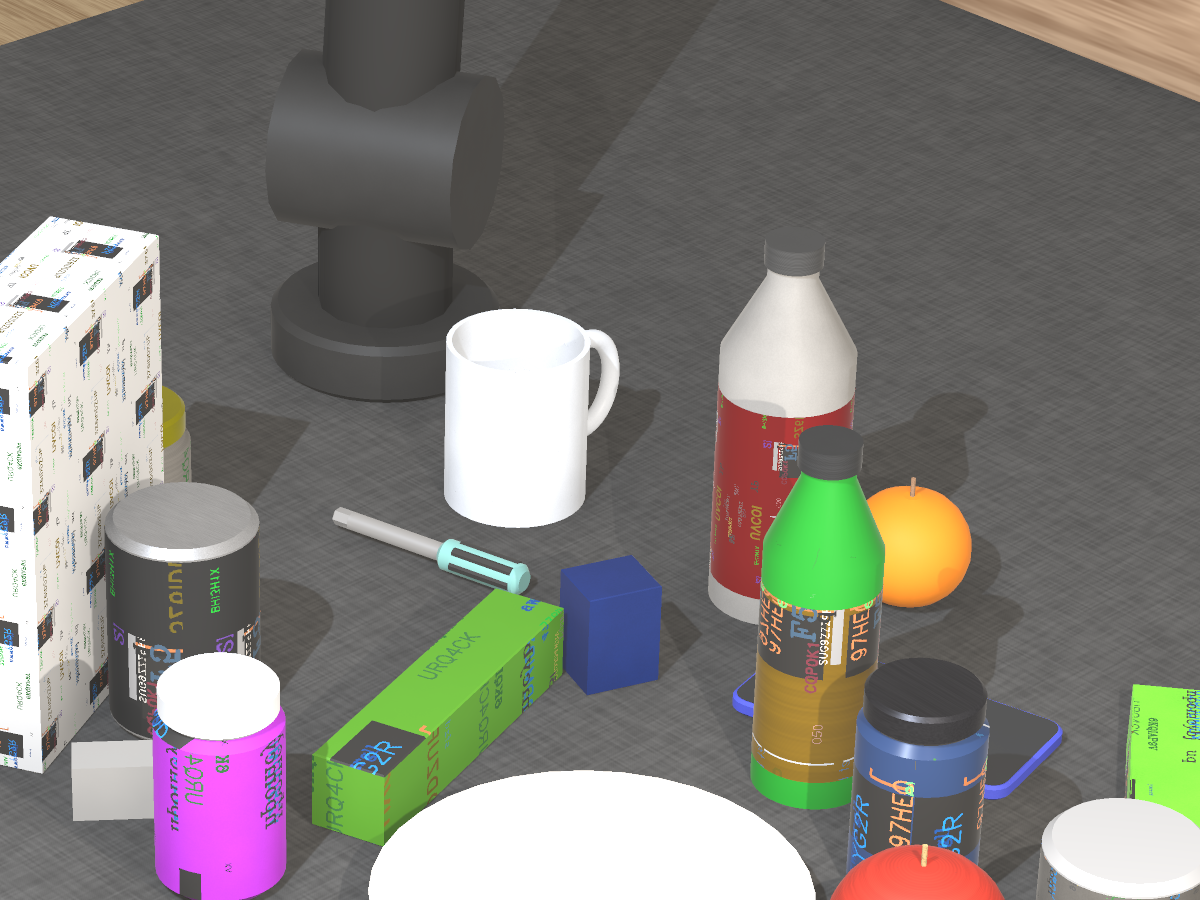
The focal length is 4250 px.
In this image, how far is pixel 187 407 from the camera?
93.30 inches

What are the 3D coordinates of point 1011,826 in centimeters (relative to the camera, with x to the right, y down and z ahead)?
(19.6, 17.9, 202.2)

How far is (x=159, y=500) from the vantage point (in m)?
2.05

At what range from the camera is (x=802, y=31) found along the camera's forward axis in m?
2.87

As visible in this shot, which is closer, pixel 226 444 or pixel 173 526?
pixel 173 526

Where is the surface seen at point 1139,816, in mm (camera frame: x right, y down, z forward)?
(232, 158, 1832)

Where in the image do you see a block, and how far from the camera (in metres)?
(610, 624), 2.100 metres

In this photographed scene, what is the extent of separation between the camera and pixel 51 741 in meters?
2.04

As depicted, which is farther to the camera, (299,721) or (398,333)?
(398,333)

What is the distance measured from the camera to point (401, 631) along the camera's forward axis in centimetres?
216.3

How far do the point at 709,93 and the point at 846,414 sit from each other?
67.5cm

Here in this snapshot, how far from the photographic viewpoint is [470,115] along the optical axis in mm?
2333

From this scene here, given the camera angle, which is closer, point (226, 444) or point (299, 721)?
point (299, 721)

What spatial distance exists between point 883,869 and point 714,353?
2.114 ft

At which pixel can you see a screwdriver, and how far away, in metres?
(445,553), 2.207 metres

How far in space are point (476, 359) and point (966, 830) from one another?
47.6cm

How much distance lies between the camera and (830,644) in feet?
6.52

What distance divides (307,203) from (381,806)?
484 millimetres

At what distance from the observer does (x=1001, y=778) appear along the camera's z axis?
2044mm
